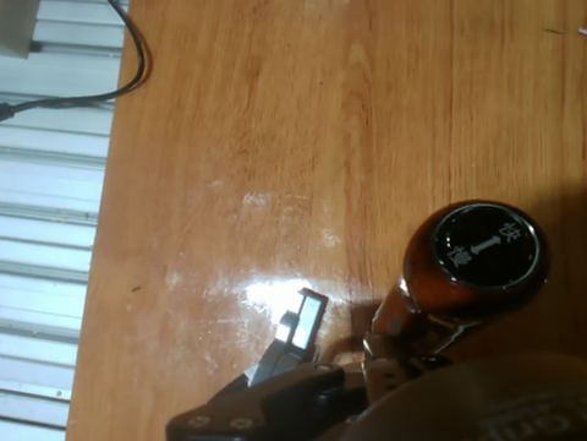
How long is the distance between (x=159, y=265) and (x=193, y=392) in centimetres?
9.8

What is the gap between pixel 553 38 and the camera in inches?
16.15

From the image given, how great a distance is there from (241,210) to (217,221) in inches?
0.81

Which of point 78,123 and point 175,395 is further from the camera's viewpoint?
point 78,123

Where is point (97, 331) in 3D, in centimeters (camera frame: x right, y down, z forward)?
(-14.9, 8.4, 42.0)

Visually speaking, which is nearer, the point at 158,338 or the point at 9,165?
the point at 158,338

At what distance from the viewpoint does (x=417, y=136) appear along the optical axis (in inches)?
16.22

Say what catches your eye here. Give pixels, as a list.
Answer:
- black arrow cap (477, 250)

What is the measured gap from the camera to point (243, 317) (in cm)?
41.0

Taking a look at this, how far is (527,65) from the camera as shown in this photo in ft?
1.345

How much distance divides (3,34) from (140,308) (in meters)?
0.233

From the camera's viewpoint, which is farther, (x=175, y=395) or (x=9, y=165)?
(x=9, y=165)

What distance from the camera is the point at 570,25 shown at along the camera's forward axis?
0.410 metres

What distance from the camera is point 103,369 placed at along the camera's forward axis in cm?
41.6

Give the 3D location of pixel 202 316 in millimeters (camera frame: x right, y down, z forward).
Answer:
(-68, 72, 413)

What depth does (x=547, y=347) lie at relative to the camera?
0.388m

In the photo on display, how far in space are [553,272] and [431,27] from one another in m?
0.201

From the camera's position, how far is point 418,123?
0.413 metres
